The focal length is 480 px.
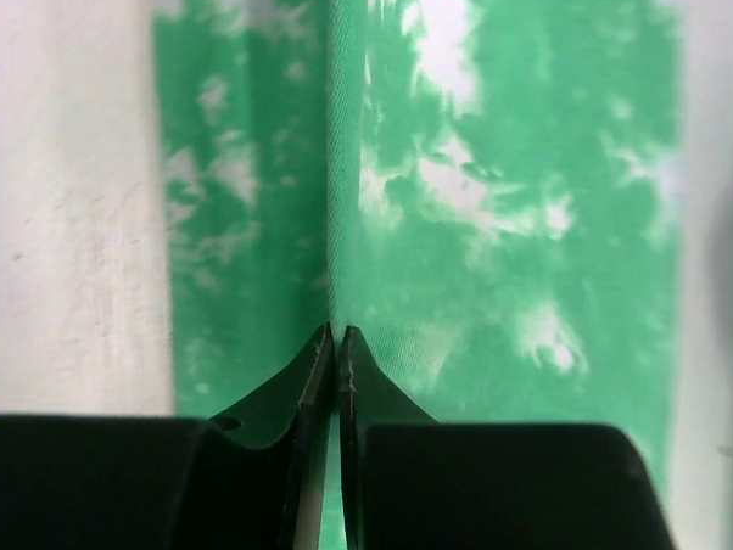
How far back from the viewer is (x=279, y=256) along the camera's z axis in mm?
235

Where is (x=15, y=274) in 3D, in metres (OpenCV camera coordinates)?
(-0.160, 0.000, 0.213)

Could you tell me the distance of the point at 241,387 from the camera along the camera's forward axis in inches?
9.36

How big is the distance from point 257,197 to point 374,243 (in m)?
0.06

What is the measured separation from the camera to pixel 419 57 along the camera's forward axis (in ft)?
0.78

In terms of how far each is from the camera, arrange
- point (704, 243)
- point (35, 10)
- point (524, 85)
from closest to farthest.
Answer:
point (35, 10) → point (524, 85) → point (704, 243)

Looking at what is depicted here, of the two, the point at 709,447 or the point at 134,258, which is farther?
the point at 709,447

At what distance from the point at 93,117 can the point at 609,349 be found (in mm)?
297

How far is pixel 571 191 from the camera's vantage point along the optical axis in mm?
259

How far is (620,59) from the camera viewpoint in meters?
0.26

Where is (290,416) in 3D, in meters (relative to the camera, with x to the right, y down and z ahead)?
(-0.013, 0.024, 0.079)

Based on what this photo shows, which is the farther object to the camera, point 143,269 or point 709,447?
point 709,447

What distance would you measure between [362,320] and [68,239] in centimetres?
14.3

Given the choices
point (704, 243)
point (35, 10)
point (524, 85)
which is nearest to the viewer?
point (35, 10)

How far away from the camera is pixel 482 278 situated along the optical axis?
25.4 centimetres

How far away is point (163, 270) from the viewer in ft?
0.75

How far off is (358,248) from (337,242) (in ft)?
0.04

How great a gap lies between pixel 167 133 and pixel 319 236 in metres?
0.09

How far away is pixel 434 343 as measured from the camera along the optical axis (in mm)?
253

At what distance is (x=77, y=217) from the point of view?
0.22 m

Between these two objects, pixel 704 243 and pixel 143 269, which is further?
pixel 704 243

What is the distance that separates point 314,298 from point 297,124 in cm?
8.5

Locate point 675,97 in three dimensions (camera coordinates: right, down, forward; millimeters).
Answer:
(175, -100, 273)
